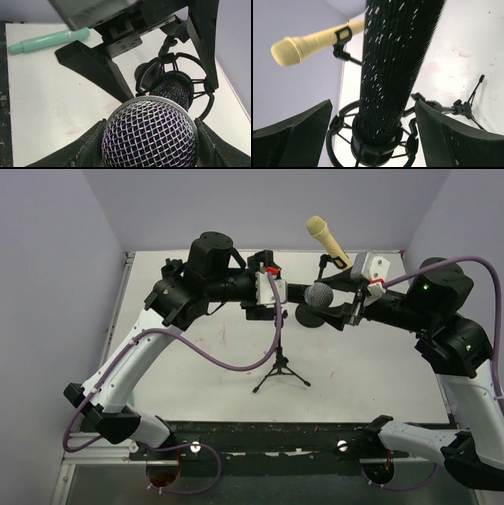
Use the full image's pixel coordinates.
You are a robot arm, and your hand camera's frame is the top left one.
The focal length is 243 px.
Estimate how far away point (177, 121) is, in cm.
11.5
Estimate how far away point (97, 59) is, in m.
0.195
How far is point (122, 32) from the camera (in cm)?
21.9
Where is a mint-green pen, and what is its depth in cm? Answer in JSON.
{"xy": [47, 40], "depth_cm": 71.5}
